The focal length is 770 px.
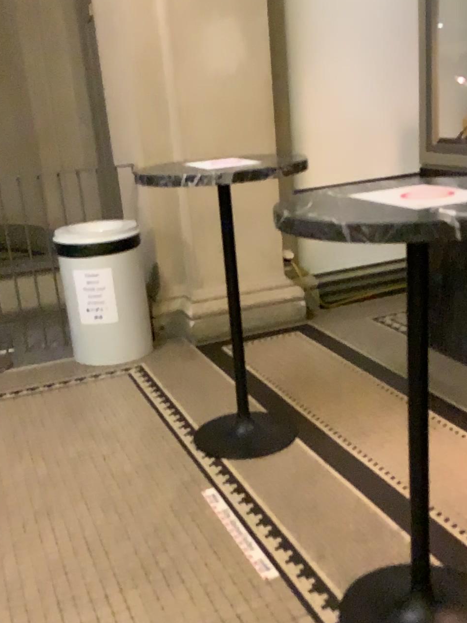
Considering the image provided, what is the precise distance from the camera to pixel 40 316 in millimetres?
4564

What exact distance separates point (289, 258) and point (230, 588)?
268 cm

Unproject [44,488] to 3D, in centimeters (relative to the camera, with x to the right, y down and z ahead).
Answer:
(-71, 66, 288)

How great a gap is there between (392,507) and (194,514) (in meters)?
0.67

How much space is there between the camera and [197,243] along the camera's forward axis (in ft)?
14.6

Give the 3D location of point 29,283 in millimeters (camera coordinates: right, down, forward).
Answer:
(-1179, -158, 4501)

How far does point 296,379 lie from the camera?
371 centimetres

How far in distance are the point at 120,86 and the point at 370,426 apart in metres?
2.69

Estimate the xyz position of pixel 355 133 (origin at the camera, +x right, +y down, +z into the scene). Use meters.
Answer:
(0.77, -1.12, 4.87)

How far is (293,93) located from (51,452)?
2.63 meters

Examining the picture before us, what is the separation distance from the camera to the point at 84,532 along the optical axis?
8.40ft

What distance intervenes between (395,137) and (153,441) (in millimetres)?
2821

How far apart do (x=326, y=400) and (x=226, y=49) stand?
203 cm

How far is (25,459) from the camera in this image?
315cm

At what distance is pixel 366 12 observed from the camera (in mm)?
4712

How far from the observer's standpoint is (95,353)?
4169mm

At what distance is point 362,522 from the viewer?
2.47m

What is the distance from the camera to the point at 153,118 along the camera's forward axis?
4365mm
